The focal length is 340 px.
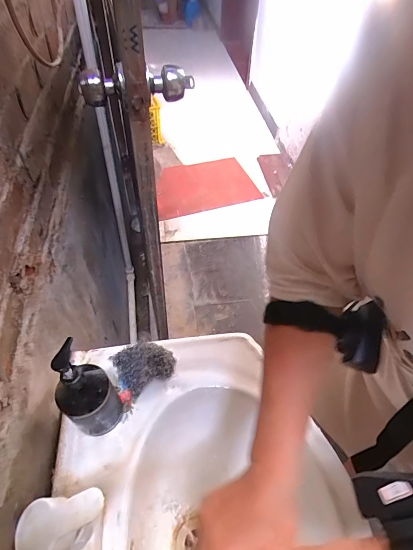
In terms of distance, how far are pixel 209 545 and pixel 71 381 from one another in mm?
236

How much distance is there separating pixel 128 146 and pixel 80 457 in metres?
1.515

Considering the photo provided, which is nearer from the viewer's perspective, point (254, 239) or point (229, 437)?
point (229, 437)

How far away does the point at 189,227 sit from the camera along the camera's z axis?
193.6 centimetres

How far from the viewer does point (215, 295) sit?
158.0 cm

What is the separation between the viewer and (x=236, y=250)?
1.828m

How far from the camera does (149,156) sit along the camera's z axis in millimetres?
607

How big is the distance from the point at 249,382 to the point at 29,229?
42.2 centimetres

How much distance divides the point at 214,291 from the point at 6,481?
126.3cm

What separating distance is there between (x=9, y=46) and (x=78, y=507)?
0.617 metres

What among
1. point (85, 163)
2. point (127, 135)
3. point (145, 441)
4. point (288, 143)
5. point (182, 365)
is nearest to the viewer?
point (145, 441)

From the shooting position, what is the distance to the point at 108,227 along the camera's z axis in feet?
4.131

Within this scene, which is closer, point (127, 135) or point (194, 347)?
point (194, 347)

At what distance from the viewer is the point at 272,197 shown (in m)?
2.175

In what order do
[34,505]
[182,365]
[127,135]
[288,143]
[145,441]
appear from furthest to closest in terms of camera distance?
1. [288,143]
2. [127,135]
3. [182,365]
4. [145,441]
5. [34,505]

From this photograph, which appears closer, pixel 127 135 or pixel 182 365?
pixel 182 365

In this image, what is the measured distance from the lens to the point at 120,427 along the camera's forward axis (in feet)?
1.698

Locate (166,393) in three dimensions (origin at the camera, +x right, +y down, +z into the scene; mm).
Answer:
(-65, 193, 546)

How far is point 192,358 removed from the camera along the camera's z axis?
595 millimetres

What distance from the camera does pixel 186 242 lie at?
6.048 ft

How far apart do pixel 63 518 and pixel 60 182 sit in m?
0.545

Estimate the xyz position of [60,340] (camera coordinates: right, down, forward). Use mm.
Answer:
(-237, 106, 542)

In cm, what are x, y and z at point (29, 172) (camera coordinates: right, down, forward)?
(-26.8, -15.5, 50.7)
